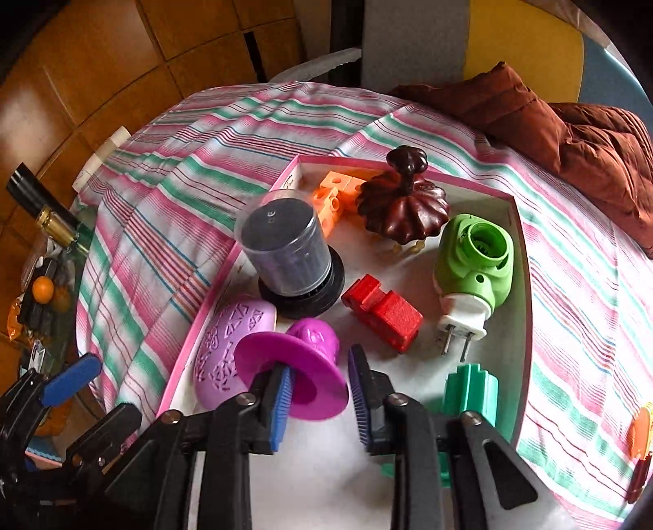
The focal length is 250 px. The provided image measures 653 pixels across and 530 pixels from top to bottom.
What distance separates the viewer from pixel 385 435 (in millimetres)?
64

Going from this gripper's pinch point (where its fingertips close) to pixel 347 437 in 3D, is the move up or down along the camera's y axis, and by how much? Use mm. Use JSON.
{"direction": "down", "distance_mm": 48}

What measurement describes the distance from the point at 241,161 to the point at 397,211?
211mm

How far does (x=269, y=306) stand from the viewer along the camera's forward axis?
0.463 feet

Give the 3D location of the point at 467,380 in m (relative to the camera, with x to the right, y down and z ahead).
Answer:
(0.067, 0.044, 0.094)

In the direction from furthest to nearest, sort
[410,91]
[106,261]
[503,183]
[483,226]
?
[410,91] → [106,261] → [503,183] → [483,226]

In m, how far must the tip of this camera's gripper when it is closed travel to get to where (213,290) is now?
0.077

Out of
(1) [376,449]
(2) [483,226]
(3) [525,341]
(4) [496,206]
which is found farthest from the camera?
(4) [496,206]

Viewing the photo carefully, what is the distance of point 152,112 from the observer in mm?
574

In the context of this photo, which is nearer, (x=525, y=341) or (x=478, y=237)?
(x=525, y=341)

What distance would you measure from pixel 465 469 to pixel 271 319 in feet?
0.391

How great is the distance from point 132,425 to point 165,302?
0.118 metres

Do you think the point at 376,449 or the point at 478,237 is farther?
the point at 478,237

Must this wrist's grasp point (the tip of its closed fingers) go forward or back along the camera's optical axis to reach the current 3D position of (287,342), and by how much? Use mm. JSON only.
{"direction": "back", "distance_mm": 40}

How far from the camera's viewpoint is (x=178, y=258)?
206mm

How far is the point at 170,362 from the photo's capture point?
0.157 meters

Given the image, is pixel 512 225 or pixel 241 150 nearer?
pixel 512 225

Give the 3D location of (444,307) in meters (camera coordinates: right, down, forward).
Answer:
(0.067, 0.012, 0.124)

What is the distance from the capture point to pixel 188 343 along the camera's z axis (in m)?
0.131

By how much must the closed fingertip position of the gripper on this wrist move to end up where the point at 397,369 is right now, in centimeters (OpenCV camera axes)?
(4.3, 1.2, 0.4)

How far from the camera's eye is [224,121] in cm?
33.7

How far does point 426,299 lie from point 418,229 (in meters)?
0.045

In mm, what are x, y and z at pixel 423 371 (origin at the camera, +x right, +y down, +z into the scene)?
(59, 50, 130)

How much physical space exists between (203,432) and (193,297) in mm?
131

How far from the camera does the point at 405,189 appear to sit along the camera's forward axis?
0.466 ft

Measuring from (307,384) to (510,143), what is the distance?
344 mm

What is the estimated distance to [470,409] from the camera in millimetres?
86
